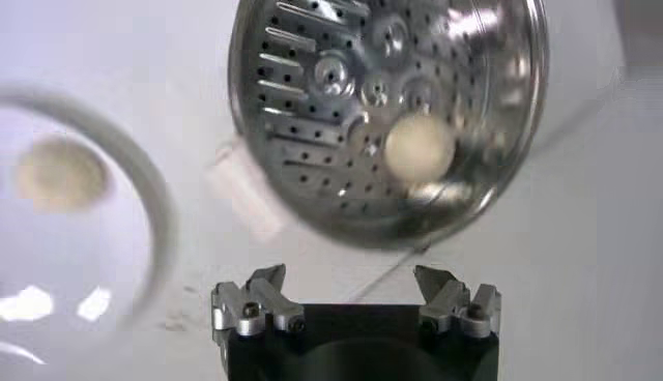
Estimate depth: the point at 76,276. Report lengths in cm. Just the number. 41.7
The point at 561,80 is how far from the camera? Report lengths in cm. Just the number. 64.4
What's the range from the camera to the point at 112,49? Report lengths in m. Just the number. 0.391
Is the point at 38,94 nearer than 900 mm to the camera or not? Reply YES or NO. YES
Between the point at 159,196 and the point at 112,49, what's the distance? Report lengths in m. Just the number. 0.180
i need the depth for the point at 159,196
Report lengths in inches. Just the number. 17.1
